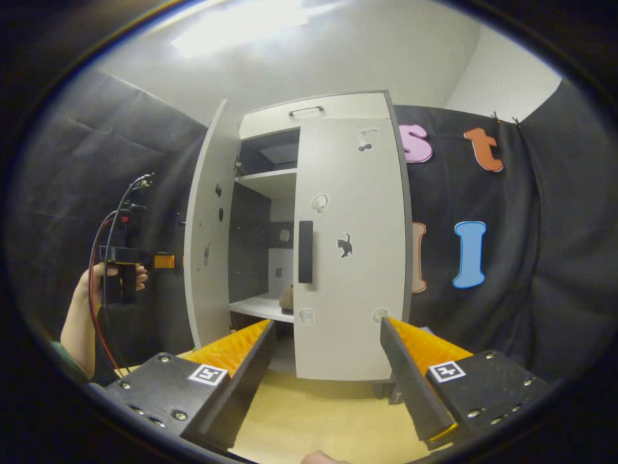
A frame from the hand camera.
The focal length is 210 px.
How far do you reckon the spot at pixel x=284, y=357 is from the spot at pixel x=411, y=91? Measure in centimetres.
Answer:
238.0
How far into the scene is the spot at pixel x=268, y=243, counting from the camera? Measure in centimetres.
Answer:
83.7
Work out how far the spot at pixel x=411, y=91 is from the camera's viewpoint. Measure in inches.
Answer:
52.6
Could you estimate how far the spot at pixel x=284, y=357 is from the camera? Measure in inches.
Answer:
23.1
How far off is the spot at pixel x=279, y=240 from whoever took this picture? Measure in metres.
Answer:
0.830
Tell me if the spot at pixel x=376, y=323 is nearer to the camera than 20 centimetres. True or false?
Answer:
False.
